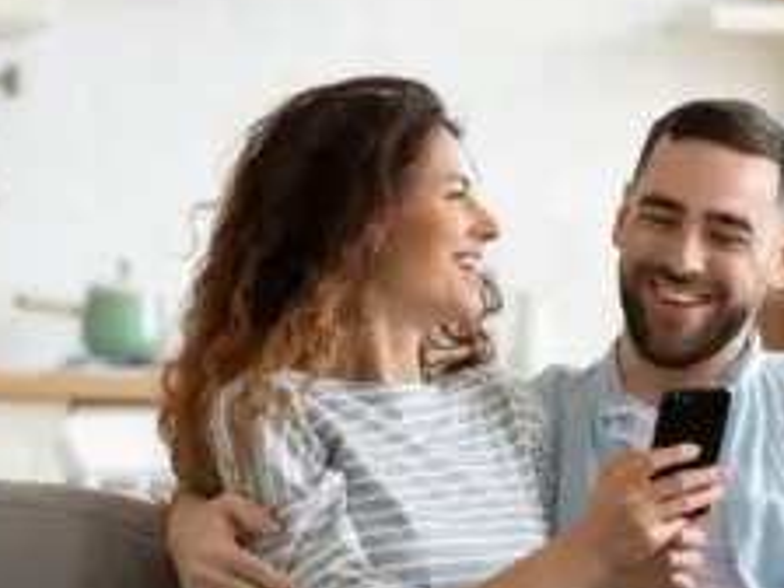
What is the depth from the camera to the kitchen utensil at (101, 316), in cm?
564.5
